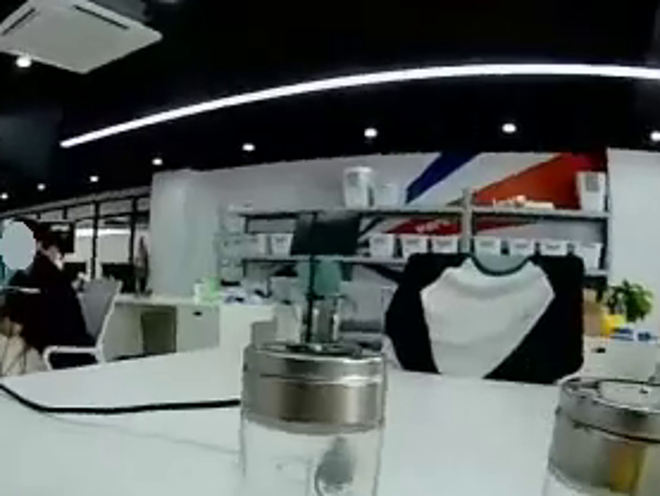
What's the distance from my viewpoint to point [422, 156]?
approx. 5.39m

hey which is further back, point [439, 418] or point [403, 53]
point [403, 53]

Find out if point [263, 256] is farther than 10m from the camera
nope

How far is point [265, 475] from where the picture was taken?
approx. 0.16m

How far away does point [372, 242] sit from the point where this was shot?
approx. 5.33m

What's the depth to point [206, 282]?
approx. 4.05m

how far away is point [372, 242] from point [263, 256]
approx. 1.19m

